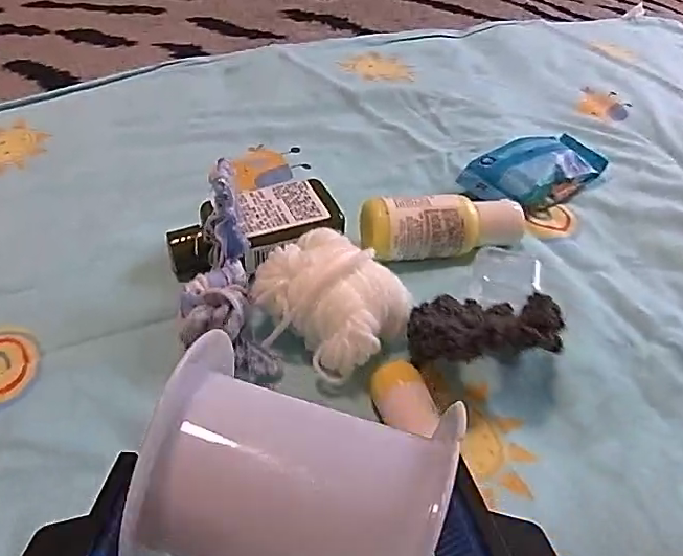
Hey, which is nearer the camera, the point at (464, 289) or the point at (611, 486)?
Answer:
point at (611, 486)
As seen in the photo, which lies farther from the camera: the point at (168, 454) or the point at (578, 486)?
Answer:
point at (578, 486)
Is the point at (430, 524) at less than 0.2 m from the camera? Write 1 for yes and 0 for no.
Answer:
1
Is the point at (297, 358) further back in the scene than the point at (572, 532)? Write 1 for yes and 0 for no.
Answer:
1
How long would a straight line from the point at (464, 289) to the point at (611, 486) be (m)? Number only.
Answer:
0.117
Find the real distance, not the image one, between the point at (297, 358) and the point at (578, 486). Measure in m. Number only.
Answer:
0.122
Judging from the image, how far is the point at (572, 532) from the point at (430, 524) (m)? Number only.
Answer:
0.142
